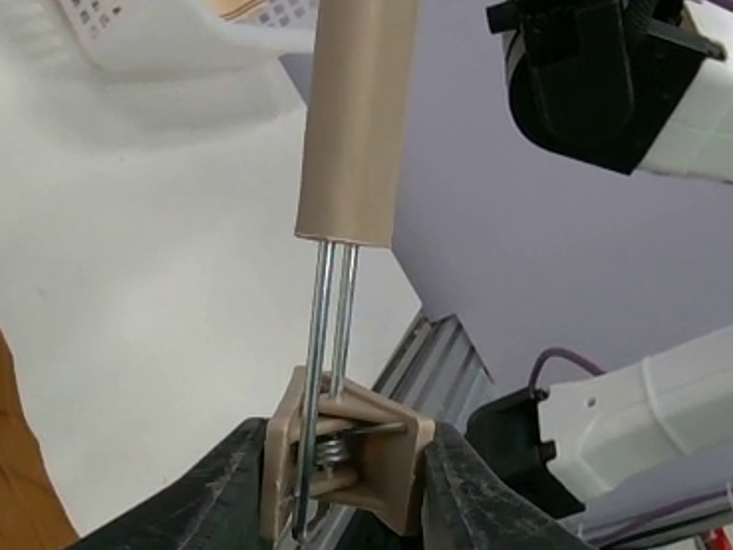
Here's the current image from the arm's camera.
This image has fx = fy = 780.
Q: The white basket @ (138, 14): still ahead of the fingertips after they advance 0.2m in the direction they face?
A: Yes
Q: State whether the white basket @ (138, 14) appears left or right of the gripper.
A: Left
